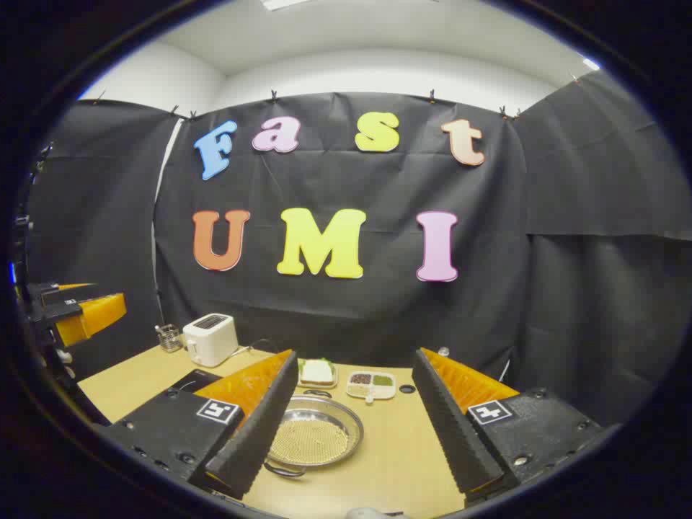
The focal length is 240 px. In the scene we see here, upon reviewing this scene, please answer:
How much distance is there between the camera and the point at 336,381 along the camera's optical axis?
2.195 feet

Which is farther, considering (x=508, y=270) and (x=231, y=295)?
(x=231, y=295)

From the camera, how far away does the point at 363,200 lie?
947 millimetres

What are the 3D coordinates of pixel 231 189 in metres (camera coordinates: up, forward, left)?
(0.375, 0.949, 0.536)

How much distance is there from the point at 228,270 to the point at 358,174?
75.2cm

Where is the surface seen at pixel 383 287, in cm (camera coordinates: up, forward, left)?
(-12.7, 92.4, -15.0)

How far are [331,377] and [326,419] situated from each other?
19.4 centimetres

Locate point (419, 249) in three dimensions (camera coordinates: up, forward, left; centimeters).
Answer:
(4.9, 90.8, -29.9)

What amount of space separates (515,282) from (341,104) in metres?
1.281

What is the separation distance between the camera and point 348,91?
93.1cm

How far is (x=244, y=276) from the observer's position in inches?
37.63

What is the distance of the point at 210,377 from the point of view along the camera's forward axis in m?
0.526

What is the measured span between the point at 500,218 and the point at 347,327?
2.838 feet

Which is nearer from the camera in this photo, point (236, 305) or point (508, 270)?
point (508, 270)

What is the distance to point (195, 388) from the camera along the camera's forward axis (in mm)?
448

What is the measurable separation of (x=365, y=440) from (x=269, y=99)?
65.88 inches

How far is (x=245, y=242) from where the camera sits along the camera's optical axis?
954mm

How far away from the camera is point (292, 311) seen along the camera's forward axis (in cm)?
94.8

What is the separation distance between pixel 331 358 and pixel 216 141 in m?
1.372

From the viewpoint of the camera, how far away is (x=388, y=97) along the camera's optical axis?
913 millimetres
